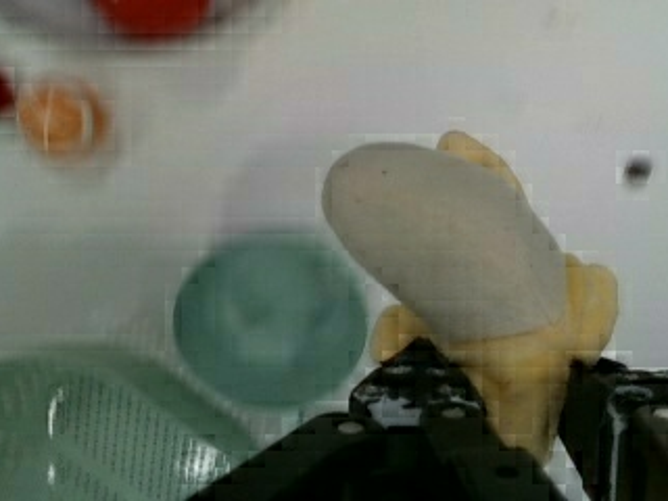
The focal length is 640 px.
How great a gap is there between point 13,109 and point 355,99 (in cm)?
26.5

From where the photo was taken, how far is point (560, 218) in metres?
0.46

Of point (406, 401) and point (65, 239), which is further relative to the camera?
point (65, 239)

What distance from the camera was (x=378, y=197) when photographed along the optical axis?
0.551ft

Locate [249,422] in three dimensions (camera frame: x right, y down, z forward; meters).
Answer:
(-0.058, 0.119, 0.451)

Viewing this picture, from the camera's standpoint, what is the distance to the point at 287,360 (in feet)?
1.48

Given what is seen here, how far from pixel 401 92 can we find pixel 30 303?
1.045 feet

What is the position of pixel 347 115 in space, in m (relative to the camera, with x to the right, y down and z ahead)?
(0.010, -0.102, 0.490)

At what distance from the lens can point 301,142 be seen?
49.1 cm

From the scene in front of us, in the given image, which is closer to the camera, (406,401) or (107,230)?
(406,401)

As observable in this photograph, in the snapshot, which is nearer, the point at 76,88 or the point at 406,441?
the point at 406,441

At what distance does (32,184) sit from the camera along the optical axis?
50.7 cm

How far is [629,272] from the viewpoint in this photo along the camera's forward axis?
446mm

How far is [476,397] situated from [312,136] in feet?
1.27

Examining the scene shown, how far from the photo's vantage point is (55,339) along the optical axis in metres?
0.48

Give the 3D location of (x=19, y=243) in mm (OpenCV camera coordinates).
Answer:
(-236, -6, 501)

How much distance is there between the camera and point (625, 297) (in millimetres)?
443

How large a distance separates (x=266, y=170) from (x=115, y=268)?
0.432ft

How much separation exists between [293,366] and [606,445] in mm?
334

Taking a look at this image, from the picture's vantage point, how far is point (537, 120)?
472mm

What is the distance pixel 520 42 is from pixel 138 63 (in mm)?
294
